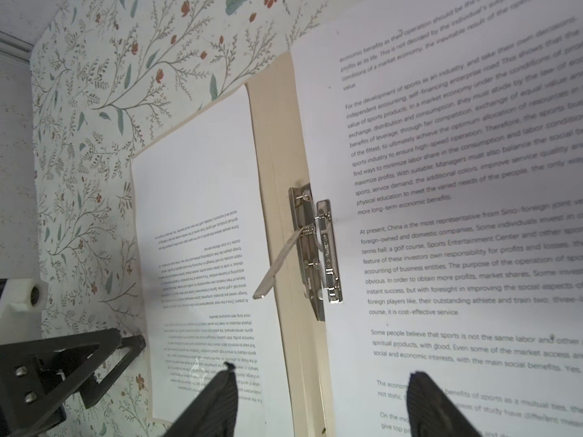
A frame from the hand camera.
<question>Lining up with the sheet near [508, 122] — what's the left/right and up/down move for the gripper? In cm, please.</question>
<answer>right 10.3, then up 7.1</answer>
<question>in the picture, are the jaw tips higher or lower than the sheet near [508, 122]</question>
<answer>lower</answer>
